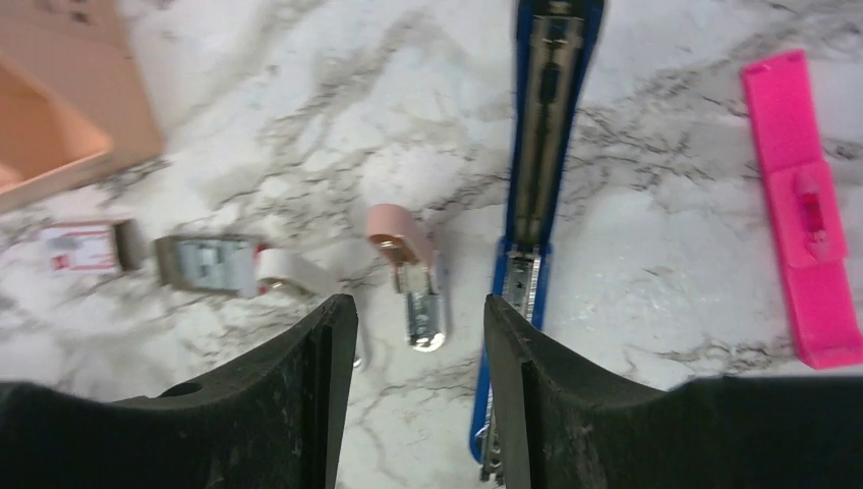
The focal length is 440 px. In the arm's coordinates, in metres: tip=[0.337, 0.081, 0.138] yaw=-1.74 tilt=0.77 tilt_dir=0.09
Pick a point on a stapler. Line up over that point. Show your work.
Stapler: at (550, 112)
Going straight down, the gripper lands at: (475, 250)
Error right in the image ≈ 0.042 m
Error up in the image ≈ 0.065 m
Image right, in the arm's axes = (cos(yaw), sin(yaw)) = (cos(-1.74), sin(-1.74)) = (-0.168, -0.986)
Image up, in the arm's axes = (-sin(yaw), cos(yaw)) = (0.986, -0.168)
Move = error right × image right + error up × image up = 0.042 × (-0.168, -0.986) + 0.065 × (0.986, -0.168) = (0.057, -0.052) m
Goal = tip + move = (0.337, 0.081) + (0.057, -0.052) = (0.394, 0.029) m
Length of the move = √(0.057² + (-0.052)²) = 0.077 m
Lined up before moving (within 0.02 m)? 0.077 ≥ 0.02, so no
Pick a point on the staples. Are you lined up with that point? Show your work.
Staples: at (209, 263)
Going straight down, the gripper lands at: (475, 250)
Error right in the image ≈ -0.185 m
Error up in the image ≈ -0.012 m
Image right, in the arm's axes = (cos(yaw), sin(yaw)) = (cos(-1.74), sin(-1.74)) = (-0.168, -0.986)
Image up, in the arm's axes = (-sin(yaw), cos(yaw)) = (0.986, -0.168)
Move = error right × image right + error up × image up = -0.185 × (-0.168, -0.986) + (-0.012) × (0.986, -0.168) = (0.019, 0.184) m
Goal = tip + move = (0.337, 0.081) + (0.019, 0.184) = (0.356, 0.265) m
Length of the move = √(0.019² + 0.184²) = 0.185 m
Lined up (within 0.02 m)? 0.185 ≥ 0.02, so no
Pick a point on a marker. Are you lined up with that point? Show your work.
Marker: at (804, 214)
Going straight down, the gripper lands at: (475, 250)
Error right in the image ≈ 0.164 m
Error up in the image ≈ 0.024 m
Image right, in the arm's axes = (cos(yaw), sin(yaw)) = (cos(-1.74), sin(-1.74)) = (-0.168, -0.986)
Image up, in the arm's axes = (-sin(yaw), cos(yaw)) = (0.986, -0.168)
Move = error right × image right + error up × image up = 0.164 × (-0.168, -0.986) + 0.024 × (0.986, -0.168) = (-0.004, -0.166) m
Goal = tip + move = (0.337, 0.081) + (-0.004, -0.166) = (0.333, -0.085) m
Length of the move = √((-0.004)² + (-0.166)²) = 0.166 m
Lined up (within 0.02 m)? 0.166 ≥ 0.02, so no
